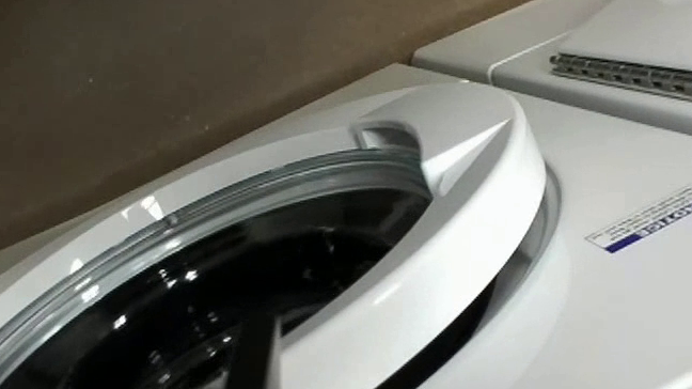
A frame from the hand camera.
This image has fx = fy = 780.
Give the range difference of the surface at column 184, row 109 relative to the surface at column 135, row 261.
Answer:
Roughly 43 centimetres farther from the camera.
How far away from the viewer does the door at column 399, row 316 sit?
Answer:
That's 37 centimetres.
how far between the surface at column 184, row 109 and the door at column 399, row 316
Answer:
Estimated: 74 centimetres.
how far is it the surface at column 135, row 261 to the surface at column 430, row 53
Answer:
Straight line: 50 centimetres.
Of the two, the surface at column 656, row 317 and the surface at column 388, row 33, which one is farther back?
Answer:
That would be the surface at column 388, row 33.
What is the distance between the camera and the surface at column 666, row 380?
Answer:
Estimated at 30 centimetres.
